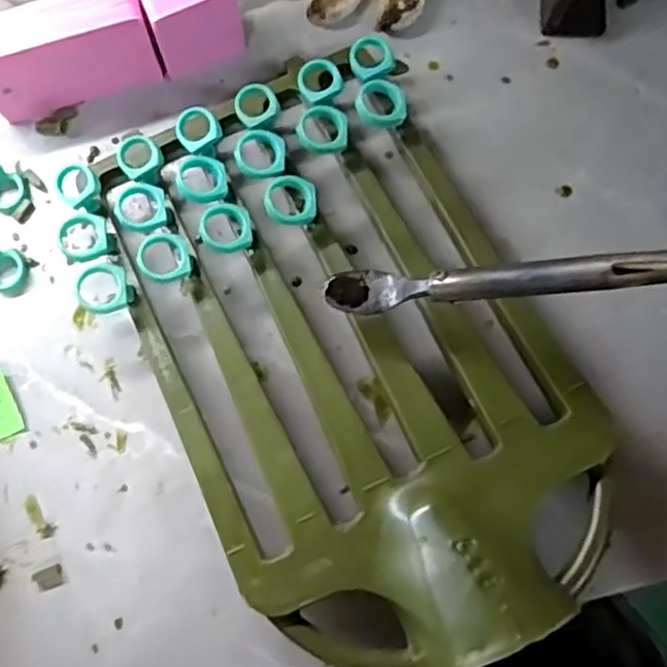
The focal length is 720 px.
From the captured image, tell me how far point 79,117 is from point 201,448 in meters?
0.236

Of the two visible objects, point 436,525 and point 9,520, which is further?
point 9,520

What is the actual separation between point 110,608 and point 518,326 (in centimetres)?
26.4

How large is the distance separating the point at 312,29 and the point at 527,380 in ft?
0.869

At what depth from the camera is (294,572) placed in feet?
1.160

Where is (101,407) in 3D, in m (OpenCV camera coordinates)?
(-0.136, 0.043, 0.410)

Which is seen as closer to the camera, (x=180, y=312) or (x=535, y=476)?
(x=535, y=476)

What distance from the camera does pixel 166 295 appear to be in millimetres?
429

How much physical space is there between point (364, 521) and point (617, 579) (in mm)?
137

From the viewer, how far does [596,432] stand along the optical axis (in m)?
0.376

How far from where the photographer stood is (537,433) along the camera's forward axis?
0.372 meters

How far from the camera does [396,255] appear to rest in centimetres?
41.3

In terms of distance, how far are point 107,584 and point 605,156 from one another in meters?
0.382

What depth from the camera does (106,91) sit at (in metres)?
0.449

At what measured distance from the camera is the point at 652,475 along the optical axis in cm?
41.9

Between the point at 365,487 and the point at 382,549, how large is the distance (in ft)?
0.102

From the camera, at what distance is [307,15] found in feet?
1.539

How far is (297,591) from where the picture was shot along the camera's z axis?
1.153 feet

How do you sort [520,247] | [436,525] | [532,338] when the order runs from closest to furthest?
[436,525], [532,338], [520,247]

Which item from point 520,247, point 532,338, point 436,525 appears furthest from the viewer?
point 520,247

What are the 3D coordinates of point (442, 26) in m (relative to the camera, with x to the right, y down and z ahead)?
(0.071, -0.204, 0.474)

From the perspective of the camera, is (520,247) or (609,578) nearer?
(609,578)

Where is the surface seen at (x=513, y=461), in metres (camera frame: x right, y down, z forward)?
(0.085, 0.060, 0.368)
